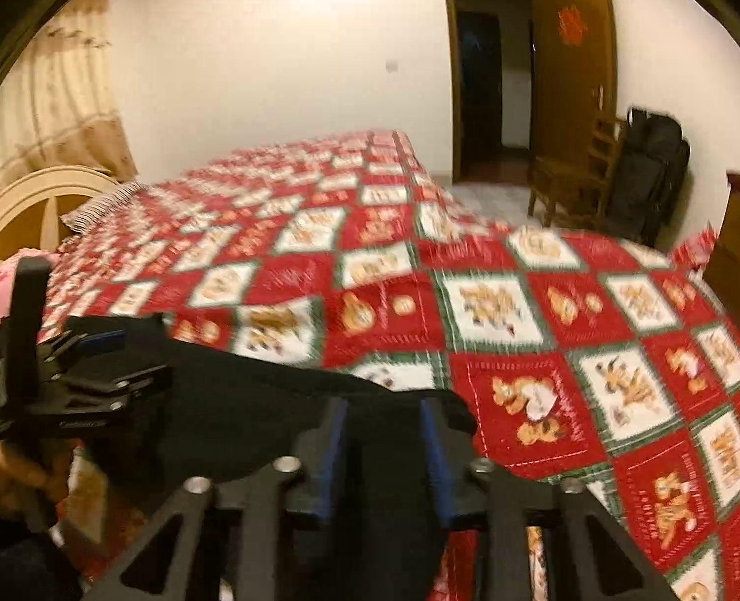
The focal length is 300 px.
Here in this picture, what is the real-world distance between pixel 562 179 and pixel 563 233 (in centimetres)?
142.2

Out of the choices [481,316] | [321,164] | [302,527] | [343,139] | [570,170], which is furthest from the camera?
[570,170]

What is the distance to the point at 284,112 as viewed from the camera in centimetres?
192.8

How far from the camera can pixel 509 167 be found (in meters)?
2.939

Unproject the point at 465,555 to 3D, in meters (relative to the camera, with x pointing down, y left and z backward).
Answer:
(0.119, -0.044, -0.100)

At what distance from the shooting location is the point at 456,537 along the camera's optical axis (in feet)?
0.356

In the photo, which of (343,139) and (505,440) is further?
(343,139)

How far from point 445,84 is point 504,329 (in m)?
2.384

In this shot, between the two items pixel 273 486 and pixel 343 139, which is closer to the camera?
pixel 273 486

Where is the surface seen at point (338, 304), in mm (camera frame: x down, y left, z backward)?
(3, 27, -266)

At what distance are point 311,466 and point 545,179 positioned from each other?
194.2cm

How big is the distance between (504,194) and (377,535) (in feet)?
8.388

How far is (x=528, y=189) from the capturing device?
233.1 cm

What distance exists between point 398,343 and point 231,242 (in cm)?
35.6

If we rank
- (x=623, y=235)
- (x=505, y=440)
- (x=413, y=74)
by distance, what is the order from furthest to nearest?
(x=413, y=74), (x=623, y=235), (x=505, y=440)

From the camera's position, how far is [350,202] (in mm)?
500

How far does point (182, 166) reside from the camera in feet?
6.640

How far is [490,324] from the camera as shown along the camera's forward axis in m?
0.226

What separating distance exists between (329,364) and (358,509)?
12.5cm

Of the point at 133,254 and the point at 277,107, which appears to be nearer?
the point at 133,254

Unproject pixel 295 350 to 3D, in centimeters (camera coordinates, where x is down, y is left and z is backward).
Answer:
(4.1, 6.2, -24.5)

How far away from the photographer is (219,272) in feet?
1.227

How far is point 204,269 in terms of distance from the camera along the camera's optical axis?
1.285ft
